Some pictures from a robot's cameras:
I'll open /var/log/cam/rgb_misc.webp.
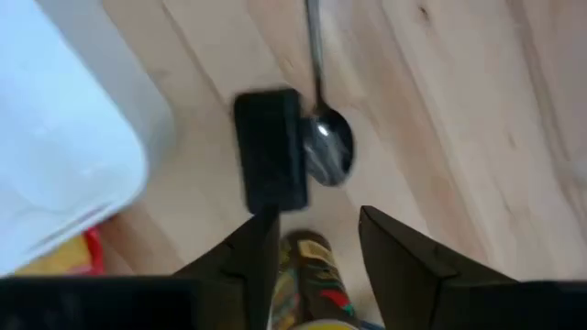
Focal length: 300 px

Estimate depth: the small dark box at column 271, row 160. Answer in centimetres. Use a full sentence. The camera depth at the small dark box at column 271, row 160 is 13.2 cm.
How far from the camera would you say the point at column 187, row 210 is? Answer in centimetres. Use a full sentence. In this image, the depth of the point at column 187, row 210 is roughly 22.4 cm.
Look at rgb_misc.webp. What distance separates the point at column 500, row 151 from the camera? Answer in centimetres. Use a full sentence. The point at column 500, row 151 is at a depth of 23.0 cm.
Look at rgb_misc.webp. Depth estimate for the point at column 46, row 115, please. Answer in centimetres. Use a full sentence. Relative to the camera, the point at column 46, row 115 sits at a depth of 19.5 cm.
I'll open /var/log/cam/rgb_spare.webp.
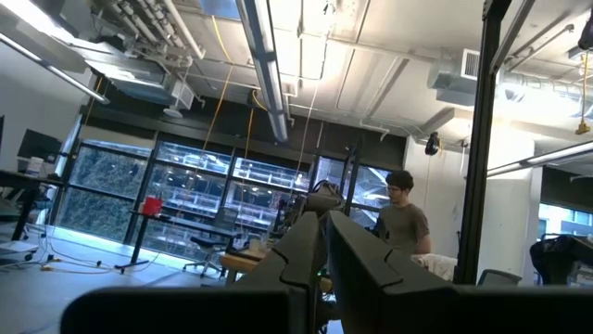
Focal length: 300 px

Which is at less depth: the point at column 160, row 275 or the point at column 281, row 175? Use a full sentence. Of the two, the point at column 160, row 275 and the point at column 281, row 175, the one nearest the camera is the point at column 160, row 275.
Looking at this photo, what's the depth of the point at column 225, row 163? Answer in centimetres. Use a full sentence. Relative to the camera, the point at column 225, row 163 sits at a depth of 472.5 cm.
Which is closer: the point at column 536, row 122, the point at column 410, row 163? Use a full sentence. In the depth comparison of the point at column 536, row 122 and the point at column 410, row 163, the closer one is the point at column 536, row 122.
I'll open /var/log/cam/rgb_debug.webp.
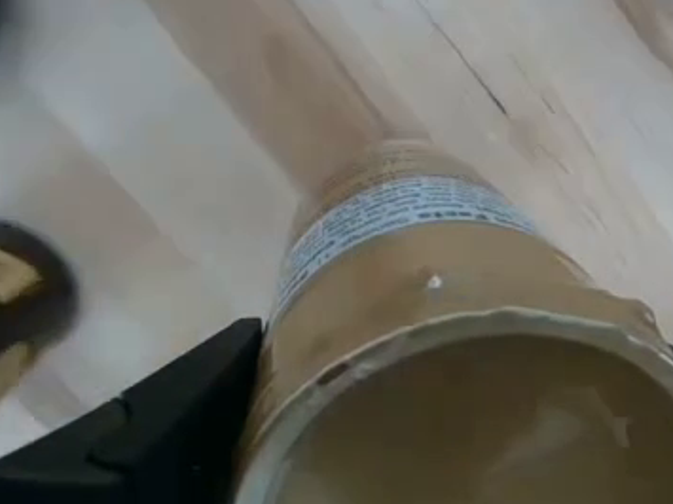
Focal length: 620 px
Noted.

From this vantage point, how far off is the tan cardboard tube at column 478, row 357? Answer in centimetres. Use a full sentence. The distance between the camera and the tan cardboard tube at column 478, row 357 comes out to 7.4 cm.
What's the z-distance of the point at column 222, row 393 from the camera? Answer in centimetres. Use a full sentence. Relative to the camera, the point at column 222, row 393 sits at a depth of 8.2 cm.
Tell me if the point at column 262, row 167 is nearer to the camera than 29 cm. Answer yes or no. yes
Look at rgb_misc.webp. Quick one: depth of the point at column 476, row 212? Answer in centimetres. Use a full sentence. The estimated depth of the point at column 476, row 212 from the camera is 24.3 cm.
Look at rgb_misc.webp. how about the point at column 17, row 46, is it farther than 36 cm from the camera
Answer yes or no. no
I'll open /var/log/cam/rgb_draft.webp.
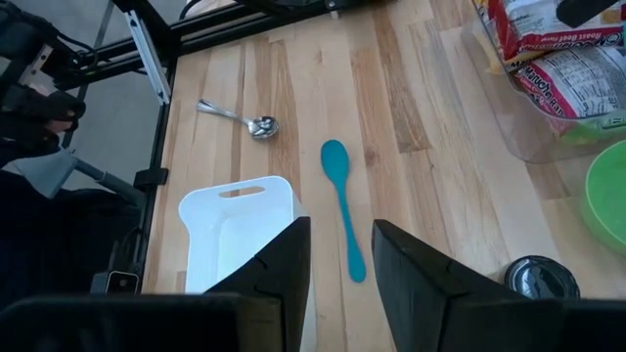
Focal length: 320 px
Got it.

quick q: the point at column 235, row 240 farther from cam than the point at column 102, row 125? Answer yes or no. no
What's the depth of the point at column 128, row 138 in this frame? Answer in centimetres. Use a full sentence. From where the picture was taken, the point at column 128, row 138 is about 184.8 cm away.
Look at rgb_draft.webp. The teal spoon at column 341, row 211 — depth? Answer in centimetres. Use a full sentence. The teal spoon at column 341, row 211 sits 39.1 cm from the camera.
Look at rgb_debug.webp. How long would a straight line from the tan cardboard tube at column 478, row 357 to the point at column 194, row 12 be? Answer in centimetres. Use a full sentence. A string stretched from the tan cardboard tube at column 478, row 357 to the point at column 194, row 12 would measure 14.9 cm.
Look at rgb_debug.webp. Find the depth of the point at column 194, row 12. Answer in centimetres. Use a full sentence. The distance from the camera to the point at column 194, row 12 is 18.3 cm.
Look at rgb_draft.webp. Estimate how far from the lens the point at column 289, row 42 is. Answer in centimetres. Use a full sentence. The point at column 289, row 42 sits 53.9 cm from the camera.
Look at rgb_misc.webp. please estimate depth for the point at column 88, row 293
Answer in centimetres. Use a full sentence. From where the picture was taken, the point at column 88, row 293 is about 3.4 cm away.
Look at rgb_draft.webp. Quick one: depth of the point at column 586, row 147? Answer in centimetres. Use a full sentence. Measured from the camera, the point at column 586, row 147 is 34.1 cm away.
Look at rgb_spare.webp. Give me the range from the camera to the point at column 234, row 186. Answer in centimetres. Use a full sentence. The point at column 234, row 186 appears at a camera distance of 464.9 cm.
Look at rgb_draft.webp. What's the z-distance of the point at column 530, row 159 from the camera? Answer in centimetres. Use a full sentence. The camera is separated from the point at column 530, row 159 by 35.4 cm.
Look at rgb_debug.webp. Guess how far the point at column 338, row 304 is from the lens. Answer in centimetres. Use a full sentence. The camera sees the point at column 338, row 304 at a depth of 7.8 cm.
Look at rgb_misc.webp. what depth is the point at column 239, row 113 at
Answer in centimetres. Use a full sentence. The camera is separated from the point at column 239, row 113 by 12.6 cm.
